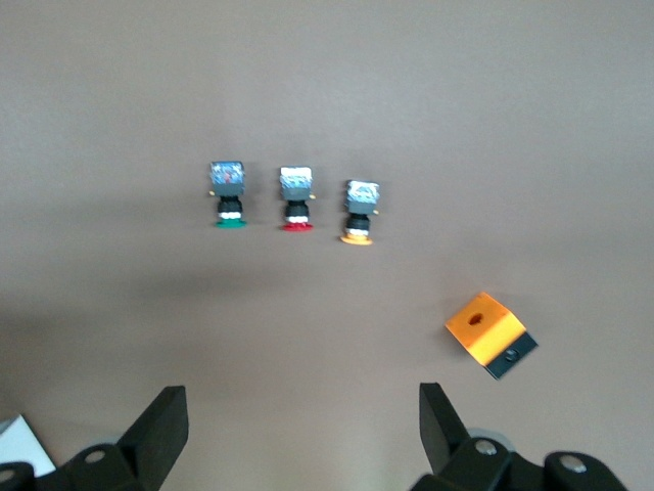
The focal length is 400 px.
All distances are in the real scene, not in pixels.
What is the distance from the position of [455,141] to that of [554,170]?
5.64 inches

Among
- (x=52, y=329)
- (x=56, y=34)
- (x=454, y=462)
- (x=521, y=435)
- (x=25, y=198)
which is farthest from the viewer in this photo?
(x=521, y=435)

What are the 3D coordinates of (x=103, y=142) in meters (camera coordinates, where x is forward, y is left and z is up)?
(0.456, 0.262, 0.121)

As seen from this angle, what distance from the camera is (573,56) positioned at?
1.587ft

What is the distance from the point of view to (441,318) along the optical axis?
0.554 m

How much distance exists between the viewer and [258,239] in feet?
1.646

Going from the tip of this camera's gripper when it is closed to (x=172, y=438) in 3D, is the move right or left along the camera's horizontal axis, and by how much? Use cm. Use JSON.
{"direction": "left", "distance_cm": 4.4}

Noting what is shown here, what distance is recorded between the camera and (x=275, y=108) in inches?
18.34

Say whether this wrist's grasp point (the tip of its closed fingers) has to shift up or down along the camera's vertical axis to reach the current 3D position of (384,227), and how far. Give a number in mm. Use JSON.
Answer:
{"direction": "up", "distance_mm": 85}

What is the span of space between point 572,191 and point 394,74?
0.288 metres

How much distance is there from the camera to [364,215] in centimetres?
48.7

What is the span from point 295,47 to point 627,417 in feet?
2.441

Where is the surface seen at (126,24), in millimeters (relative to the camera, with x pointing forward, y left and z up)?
(429, 222, 244)

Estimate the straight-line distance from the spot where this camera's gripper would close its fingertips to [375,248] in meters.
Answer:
0.368

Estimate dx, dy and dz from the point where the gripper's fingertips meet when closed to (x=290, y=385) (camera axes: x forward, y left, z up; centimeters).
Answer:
(39.2, 4.4, -13.4)

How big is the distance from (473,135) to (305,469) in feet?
1.744

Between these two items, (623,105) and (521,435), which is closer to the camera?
(623,105)

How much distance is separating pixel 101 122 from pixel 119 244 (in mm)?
145

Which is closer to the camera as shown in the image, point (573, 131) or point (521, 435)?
point (573, 131)

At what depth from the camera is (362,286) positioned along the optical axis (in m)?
0.531

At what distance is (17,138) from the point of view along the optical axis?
0.446 metres

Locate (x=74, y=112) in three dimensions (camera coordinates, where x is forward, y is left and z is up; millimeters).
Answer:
(445, 290, 153)

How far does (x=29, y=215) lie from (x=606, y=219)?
0.745 meters

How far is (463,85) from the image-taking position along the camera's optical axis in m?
0.480

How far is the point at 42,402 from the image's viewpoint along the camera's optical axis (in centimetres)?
52.4

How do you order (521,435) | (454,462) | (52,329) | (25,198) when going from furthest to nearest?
(521,435), (52,329), (25,198), (454,462)

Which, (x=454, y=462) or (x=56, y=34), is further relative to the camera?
(x=56, y=34)
